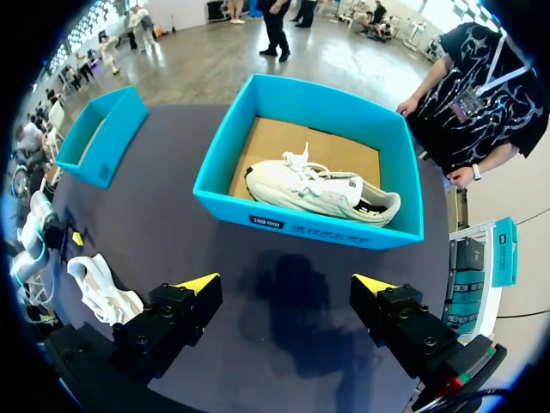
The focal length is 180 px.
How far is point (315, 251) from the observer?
35.9 cm

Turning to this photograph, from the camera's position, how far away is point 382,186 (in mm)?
409

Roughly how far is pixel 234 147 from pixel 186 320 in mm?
332

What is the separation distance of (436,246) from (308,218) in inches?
17.73

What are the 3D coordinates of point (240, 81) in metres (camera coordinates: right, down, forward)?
(-0.517, -1.431, 1.568)

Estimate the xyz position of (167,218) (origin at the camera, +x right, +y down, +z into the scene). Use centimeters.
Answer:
(-26.9, 1.7, 34.2)

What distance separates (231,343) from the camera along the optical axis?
0.284 metres

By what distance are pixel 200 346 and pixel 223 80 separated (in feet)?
7.391

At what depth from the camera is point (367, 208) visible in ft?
1.144

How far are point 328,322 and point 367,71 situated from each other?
314.9 cm

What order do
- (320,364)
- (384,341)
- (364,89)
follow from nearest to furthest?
(384,341) → (320,364) → (364,89)

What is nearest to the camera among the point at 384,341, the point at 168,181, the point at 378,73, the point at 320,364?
the point at 384,341

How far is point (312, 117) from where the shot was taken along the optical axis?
1.328 feet

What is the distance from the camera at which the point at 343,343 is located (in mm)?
305

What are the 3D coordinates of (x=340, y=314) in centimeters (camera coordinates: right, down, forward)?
(11.2, 21.6, 32.5)

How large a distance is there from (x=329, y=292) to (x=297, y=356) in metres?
0.159

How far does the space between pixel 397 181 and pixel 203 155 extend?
459 millimetres

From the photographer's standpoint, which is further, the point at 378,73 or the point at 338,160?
the point at 378,73

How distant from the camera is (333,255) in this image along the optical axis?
359 millimetres

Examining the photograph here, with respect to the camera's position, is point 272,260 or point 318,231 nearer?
point 318,231

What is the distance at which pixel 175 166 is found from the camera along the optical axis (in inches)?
14.92

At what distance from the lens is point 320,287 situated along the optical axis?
0.338 meters

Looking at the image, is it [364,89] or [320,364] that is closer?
[320,364]
